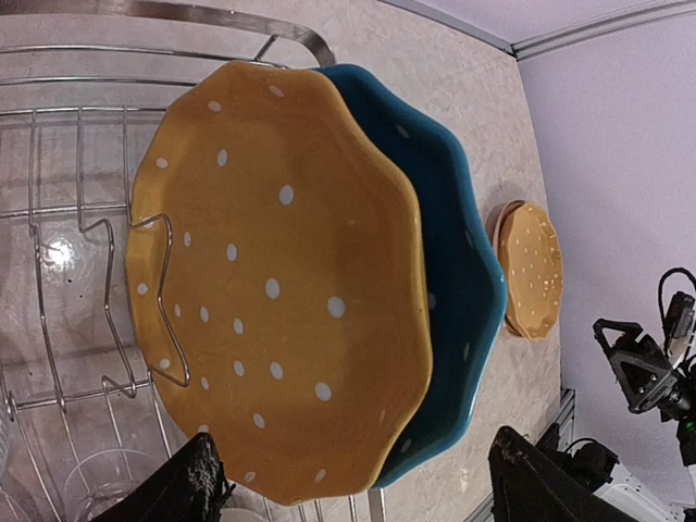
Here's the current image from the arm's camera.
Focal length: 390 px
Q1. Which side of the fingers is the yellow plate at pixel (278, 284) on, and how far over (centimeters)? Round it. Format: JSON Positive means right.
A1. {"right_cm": -3}

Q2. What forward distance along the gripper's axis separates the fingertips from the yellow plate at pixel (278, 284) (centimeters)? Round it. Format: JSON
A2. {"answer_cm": 7}

